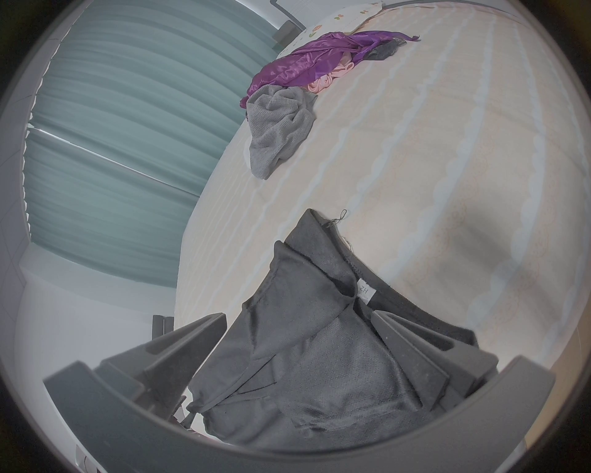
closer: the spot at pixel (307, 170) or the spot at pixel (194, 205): the spot at pixel (307, 170)
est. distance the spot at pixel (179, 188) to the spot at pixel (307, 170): 62.1 inches
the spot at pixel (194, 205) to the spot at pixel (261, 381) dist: 67.0 inches
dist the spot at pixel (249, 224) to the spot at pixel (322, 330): 10.1 inches
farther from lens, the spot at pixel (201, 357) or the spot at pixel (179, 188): the spot at pixel (179, 188)
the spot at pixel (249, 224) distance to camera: 13.2 inches
